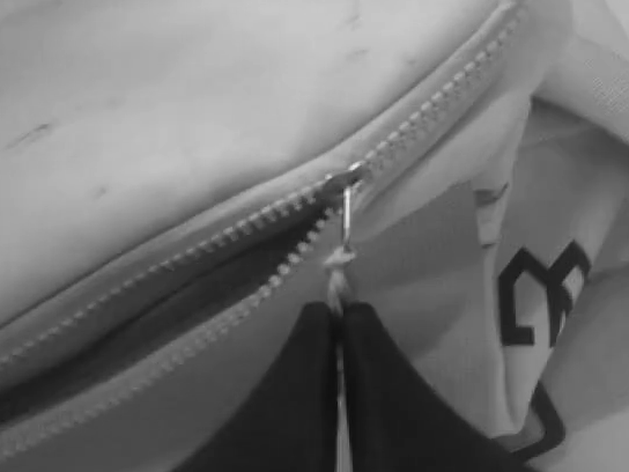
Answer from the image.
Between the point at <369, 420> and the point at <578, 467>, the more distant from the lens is the point at <578, 467>.
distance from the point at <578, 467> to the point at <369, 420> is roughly 14.6cm
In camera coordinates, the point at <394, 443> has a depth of 7.1cm.
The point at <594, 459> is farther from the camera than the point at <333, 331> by 8.5cm.
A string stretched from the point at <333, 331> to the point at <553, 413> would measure 12.0cm.
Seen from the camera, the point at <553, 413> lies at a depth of 19.1cm.
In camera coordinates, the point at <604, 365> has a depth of 19.4cm.
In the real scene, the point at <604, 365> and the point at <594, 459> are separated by 3.0cm, point to point.
